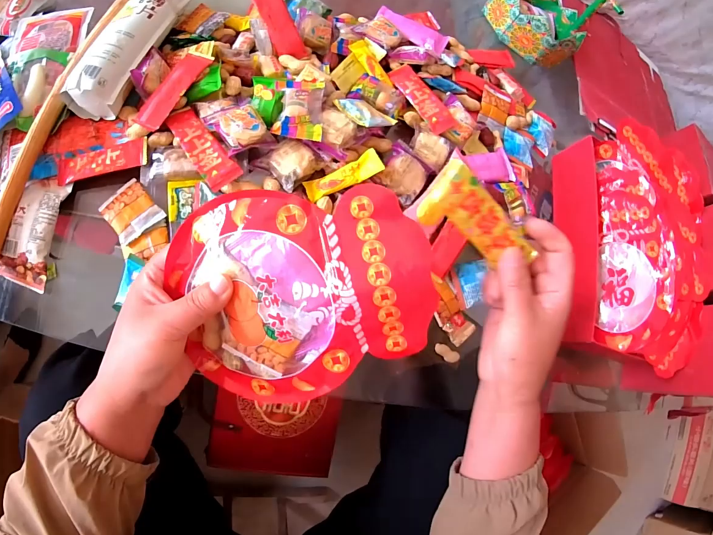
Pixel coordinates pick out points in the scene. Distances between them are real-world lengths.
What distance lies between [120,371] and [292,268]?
0.459 feet

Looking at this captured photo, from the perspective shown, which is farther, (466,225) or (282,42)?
(282,42)

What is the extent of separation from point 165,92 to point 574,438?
1.063 meters

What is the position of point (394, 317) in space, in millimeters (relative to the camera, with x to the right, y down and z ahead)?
(25, 32, 244)

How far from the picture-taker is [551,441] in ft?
2.541

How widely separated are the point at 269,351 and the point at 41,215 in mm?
276

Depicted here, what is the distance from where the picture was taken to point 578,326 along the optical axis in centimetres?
36.5

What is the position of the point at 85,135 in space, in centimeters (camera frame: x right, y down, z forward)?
(-28.6, -14.9, 31.3)

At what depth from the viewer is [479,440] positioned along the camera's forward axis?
0.293m

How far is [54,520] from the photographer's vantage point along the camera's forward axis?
0.173 metres

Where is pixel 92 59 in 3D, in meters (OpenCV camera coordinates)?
(-0.248, -0.213, 0.262)

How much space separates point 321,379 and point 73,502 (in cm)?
22.1

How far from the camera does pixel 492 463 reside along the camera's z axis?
0.279 metres

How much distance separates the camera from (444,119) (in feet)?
1.311

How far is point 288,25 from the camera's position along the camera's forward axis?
0.356m

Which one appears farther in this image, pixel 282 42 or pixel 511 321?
pixel 282 42

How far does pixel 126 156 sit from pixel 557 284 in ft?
1.313

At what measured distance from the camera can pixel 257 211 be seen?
0.790 ft

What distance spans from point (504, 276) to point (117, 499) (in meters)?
0.341

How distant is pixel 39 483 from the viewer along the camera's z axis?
17.5cm
